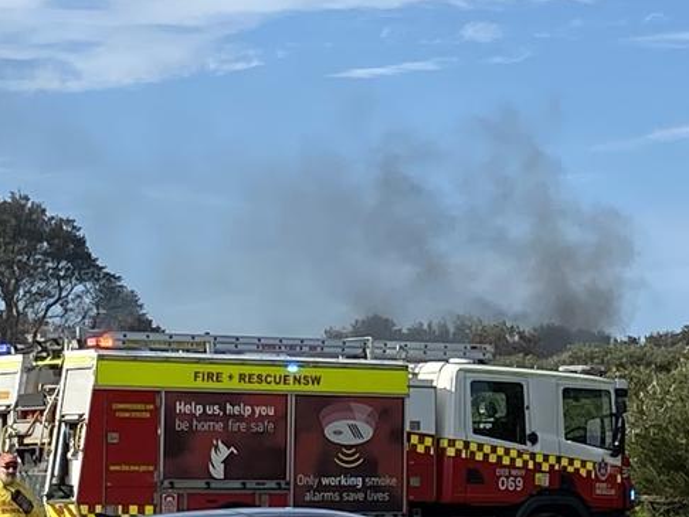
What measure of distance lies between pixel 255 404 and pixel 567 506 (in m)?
4.27

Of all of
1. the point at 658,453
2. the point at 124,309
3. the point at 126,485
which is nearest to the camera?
the point at 126,485

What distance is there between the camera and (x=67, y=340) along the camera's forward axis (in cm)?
1956

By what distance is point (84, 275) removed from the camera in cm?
6289

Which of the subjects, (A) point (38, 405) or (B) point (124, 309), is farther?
(B) point (124, 309)

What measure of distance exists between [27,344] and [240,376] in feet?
10.5

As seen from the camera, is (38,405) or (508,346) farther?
(508,346)

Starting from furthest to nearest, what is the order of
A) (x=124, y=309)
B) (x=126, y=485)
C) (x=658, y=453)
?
(x=124, y=309), (x=658, y=453), (x=126, y=485)

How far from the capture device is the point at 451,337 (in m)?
56.0

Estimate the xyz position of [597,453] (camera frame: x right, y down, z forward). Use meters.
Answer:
(3.12, 2.41, 20.83)

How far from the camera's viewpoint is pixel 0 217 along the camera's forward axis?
203 ft

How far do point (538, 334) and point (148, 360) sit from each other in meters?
46.0

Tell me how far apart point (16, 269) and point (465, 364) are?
139 ft

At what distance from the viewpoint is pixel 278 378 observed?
19.2 meters

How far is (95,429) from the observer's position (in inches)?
714

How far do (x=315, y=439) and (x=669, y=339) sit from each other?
4981 cm

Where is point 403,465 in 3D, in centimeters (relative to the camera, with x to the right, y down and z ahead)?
(69, 241, 1976)

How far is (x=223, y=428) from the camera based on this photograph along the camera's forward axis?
18812mm

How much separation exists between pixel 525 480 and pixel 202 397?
4.22 meters

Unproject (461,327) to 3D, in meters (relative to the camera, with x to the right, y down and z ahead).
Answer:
(4.15, 2.46, 59.99)

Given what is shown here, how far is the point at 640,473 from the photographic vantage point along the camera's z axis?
74.7 ft

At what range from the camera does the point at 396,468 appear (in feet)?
64.7
